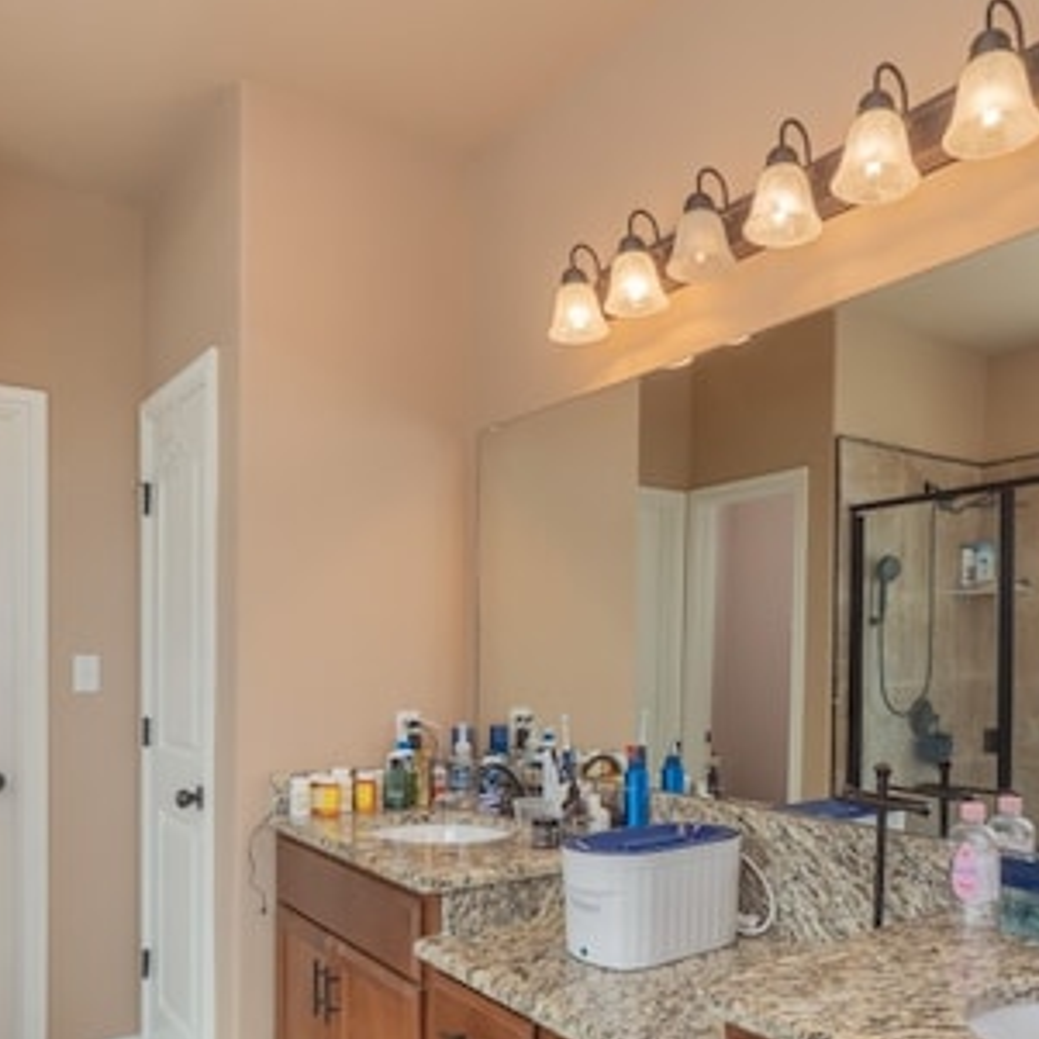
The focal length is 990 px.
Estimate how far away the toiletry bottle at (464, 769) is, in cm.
263.3
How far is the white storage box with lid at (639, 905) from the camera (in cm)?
162.3
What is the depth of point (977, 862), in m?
1.46
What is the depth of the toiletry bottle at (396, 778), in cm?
254.5
